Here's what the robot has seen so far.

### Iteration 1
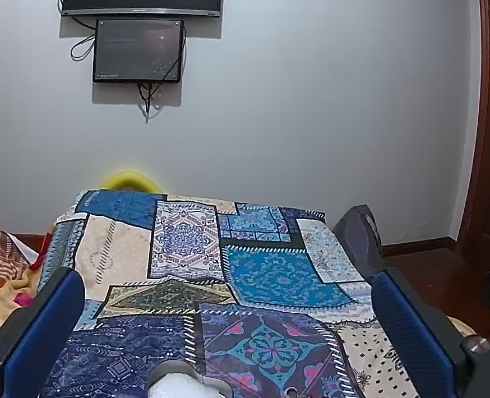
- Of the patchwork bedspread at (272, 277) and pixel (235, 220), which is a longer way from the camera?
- pixel (235, 220)
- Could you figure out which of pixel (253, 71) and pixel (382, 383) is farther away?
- pixel (253, 71)
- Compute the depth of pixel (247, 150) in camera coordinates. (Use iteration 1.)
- 5.5 ft

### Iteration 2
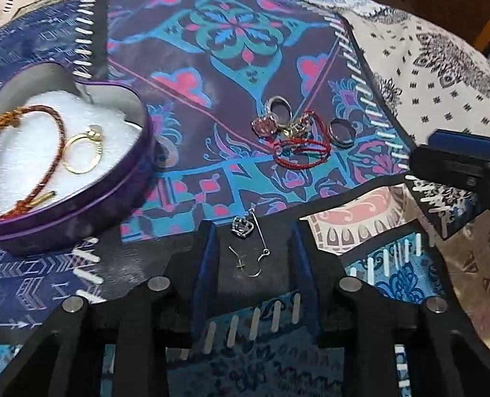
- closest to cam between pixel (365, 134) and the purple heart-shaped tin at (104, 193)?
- the purple heart-shaped tin at (104, 193)
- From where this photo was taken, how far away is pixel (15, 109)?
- 0.4 ft

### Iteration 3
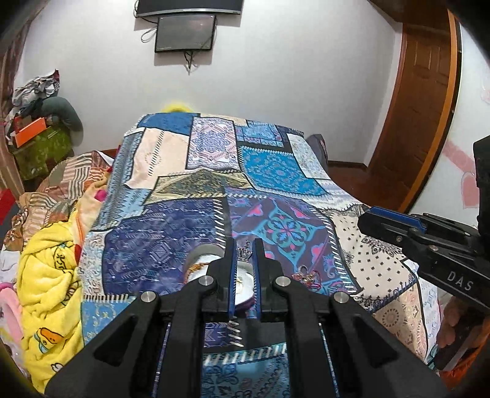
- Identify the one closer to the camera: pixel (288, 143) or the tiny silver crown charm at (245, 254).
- the tiny silver crown charm at (245, 254)
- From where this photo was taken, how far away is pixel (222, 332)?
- 0.6 ft
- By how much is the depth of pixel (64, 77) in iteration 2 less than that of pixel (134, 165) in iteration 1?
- 4.8 ft
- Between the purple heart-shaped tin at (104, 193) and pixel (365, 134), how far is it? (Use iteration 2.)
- 0.6 ft

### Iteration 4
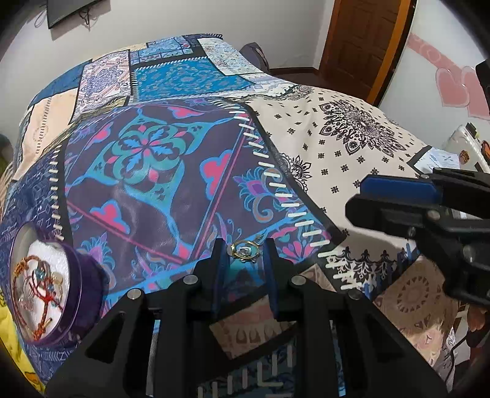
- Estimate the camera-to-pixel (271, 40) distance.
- 4.0 ft
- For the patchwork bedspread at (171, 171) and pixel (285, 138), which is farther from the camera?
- pixel (285, 138)
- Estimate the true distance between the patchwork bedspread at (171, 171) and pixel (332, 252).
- 0.4 ft
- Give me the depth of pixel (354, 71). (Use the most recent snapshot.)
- 4.1 ft
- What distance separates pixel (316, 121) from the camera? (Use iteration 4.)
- 0.6 ft

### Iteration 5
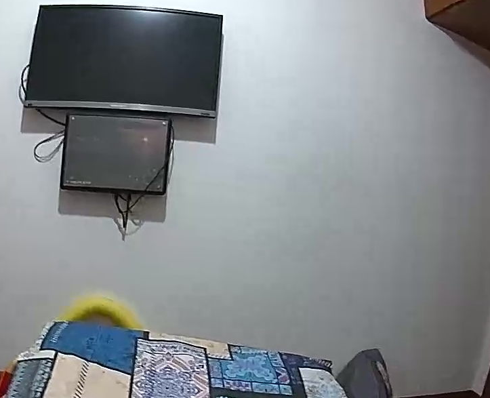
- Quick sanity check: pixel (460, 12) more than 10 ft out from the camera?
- no
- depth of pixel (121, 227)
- 5.2 ft
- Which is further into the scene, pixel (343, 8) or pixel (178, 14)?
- pixel (343, 8)
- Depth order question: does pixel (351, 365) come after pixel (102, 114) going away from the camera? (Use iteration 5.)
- yes
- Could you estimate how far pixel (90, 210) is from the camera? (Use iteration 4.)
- 0.4 ft
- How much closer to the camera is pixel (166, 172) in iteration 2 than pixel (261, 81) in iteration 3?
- 3.6 ft
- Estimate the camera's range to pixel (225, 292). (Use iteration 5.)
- 5.5 ft
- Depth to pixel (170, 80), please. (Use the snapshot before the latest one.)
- 1.2 ft
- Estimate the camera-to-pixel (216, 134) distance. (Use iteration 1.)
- 5.3 ft
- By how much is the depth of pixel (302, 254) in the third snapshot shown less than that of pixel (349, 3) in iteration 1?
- 4.2 ft
